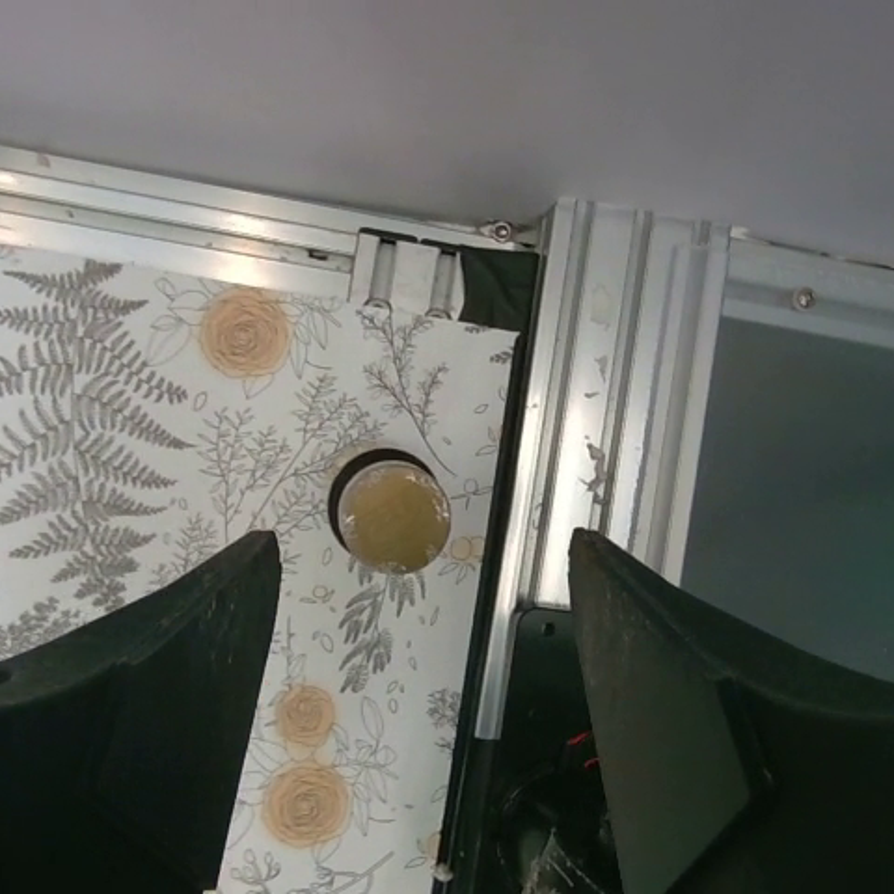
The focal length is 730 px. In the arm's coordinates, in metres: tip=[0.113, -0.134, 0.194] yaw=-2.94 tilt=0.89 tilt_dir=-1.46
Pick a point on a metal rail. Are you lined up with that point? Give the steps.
Metal rail: at (578, 410)
Going straight down, the gripper lands at: (382, 501)
Offset right in the picture ≈ 0.093 m
Offset up in the picture ≈ 0.043 m
Picture right, in the arm's axes = (cos(yaw), sin(yaw)) = (cos(-2.94), sin(-2.94)) = (-0.980, -0.200)
Picture up, in the arm's axes = (-sin(yaw), cos(yaw)) = (0.200, -0.980)
Move = offset right × picture right + offset up × picture up = 0.093 × (-0.980, -0.200) + 0.043 × (0.200, -0.980) = (-0.083, -0.061) m
Goal = tip + move = (0.113, -0.134) + (-0.083, -0.061) = (0.030, -0.195) m
Distance to move = √((-0.083)² + (-0.061)²) = 0.103 m
Lined up (within 0.02 m)? 0.103 ≥ 0.02, so no
